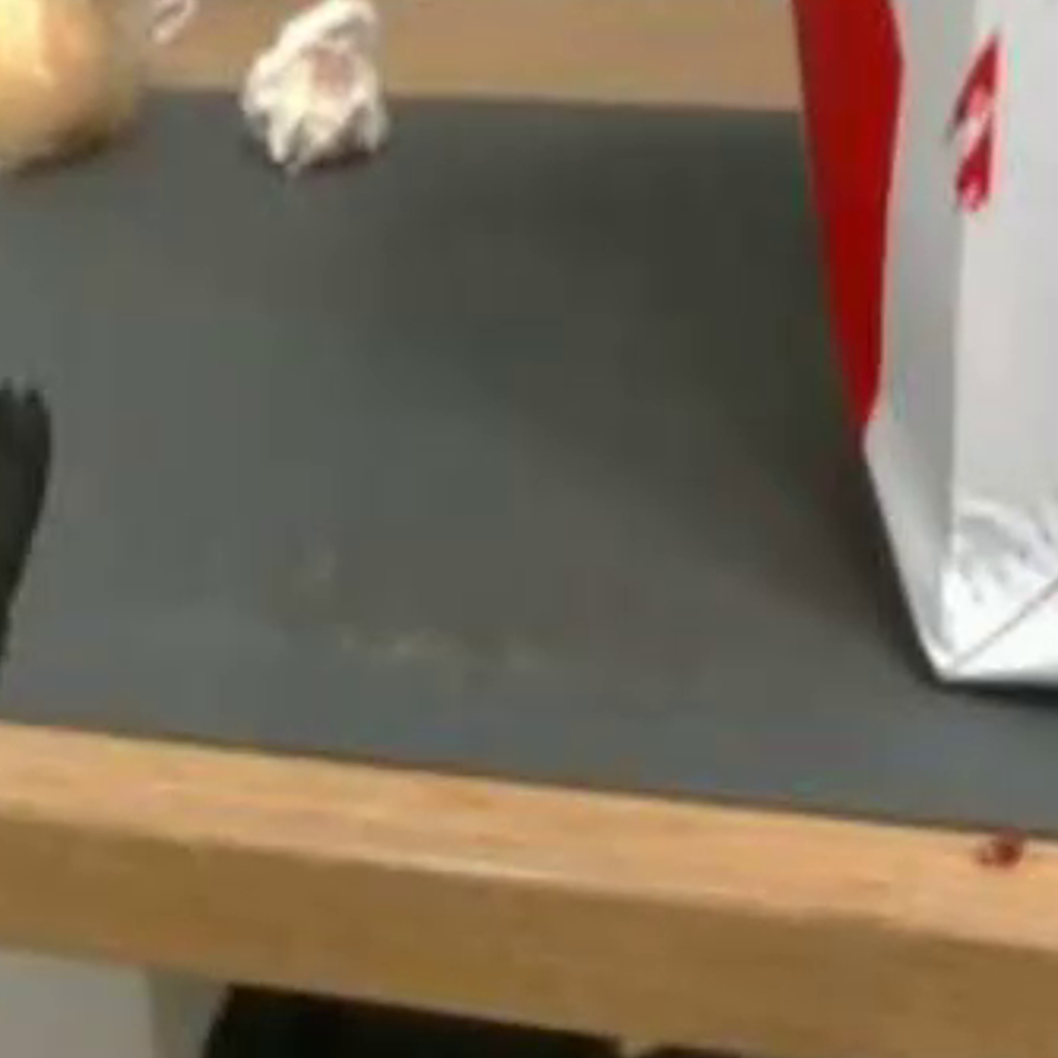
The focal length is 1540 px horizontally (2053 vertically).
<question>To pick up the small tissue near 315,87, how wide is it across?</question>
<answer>Roughly 5.1 centimetres</answer>
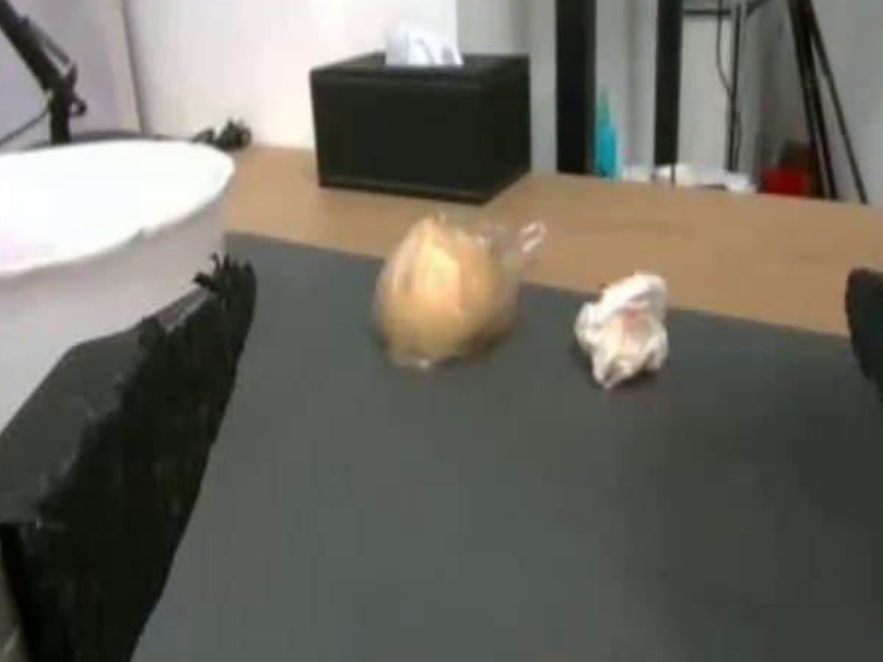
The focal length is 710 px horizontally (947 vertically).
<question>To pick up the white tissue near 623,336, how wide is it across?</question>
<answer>Roughly 5.2 centimetres</answer>
